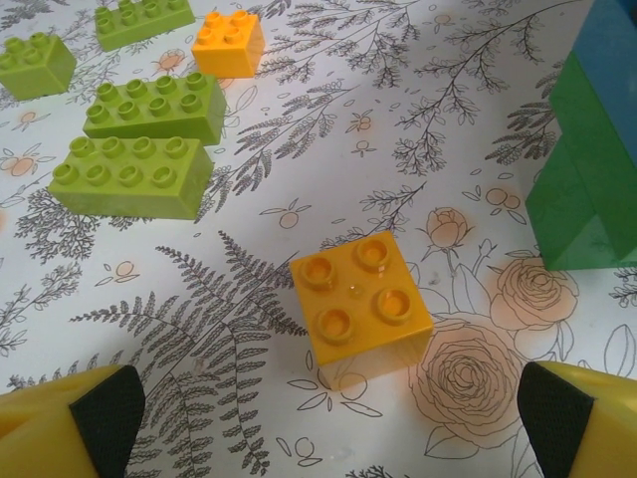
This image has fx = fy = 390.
**Closer to the jaws, the blue brick at column 604, row 49 or is it the orange brick at column 229, row 47? Use a full sentence.**
Of the blue brick at column 604, row 49 and the orange brick at column 229, row 47, the one with less distance to the fingertips is the blue brick.

**Given the gripper's current pointing direction, how far ahead of the fingertips is the green toy block at column 144, row 176? Use a full sentence.**
Counting only the direction the gripper points, the green toy block at column 144, row 176 is ahead of the jaw tips by 0.092 m.

**With depth held fixed, what translation aligns the gripper with the green toy block at column 144, row 176? Use a full sentence.**
Lining up the fingers on the green toy block at column 144, row 176 means moving them 0.078 m to the left and 0.024 m up.

